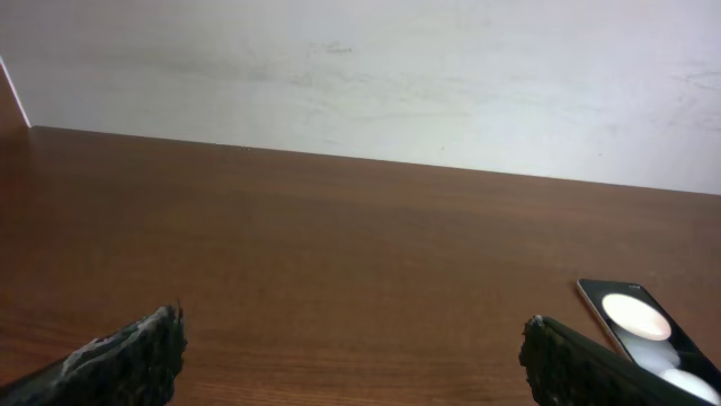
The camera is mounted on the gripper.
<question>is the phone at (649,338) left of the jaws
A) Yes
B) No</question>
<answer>B)</answer>
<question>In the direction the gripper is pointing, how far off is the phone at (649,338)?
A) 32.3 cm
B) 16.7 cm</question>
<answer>B)</answer>
